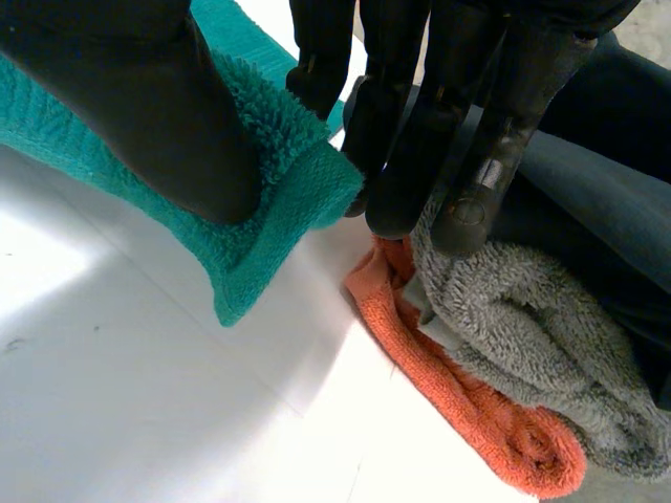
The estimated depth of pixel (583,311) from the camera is 17 cm.
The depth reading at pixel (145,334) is 16 cm.
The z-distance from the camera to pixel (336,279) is 25 cm.
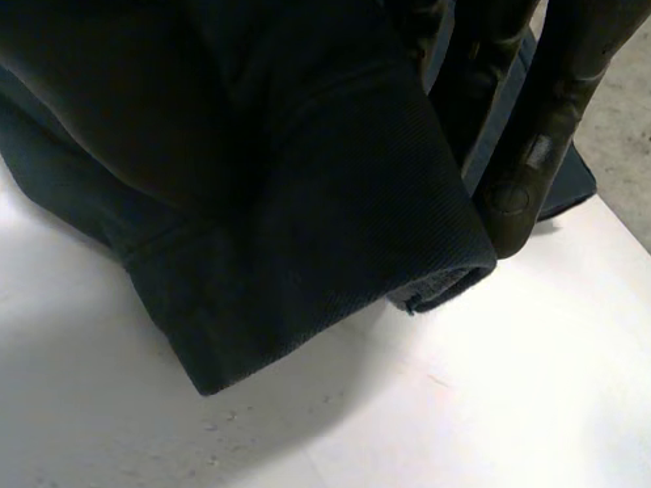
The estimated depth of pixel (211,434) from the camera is 13 cm.
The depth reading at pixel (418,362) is 20 cm.
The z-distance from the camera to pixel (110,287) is 14 cm.
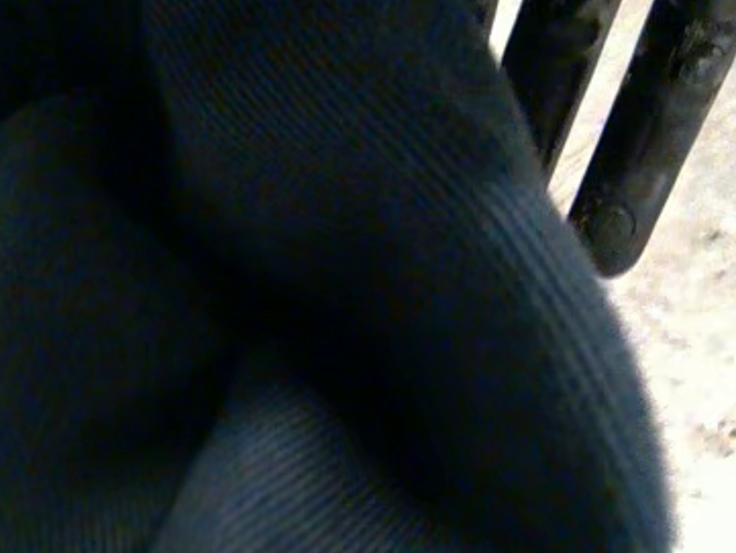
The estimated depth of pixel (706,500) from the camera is 55 cm.
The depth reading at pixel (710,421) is 55 cm.
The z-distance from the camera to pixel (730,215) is 56 cm.
